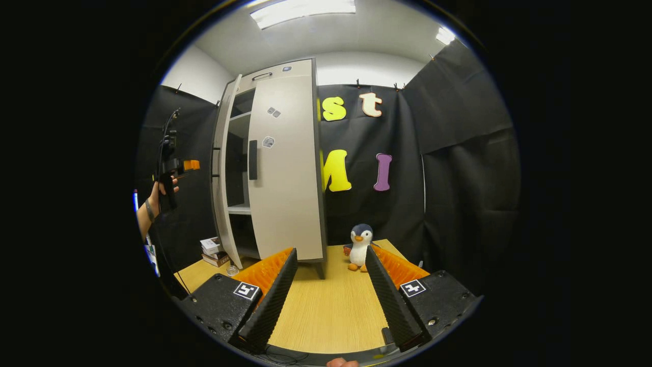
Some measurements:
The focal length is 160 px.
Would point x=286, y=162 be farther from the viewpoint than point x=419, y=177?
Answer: No.
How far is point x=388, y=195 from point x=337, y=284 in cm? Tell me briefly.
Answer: Approximately 75.3 centimeters.
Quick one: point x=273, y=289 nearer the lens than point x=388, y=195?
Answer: Yes.
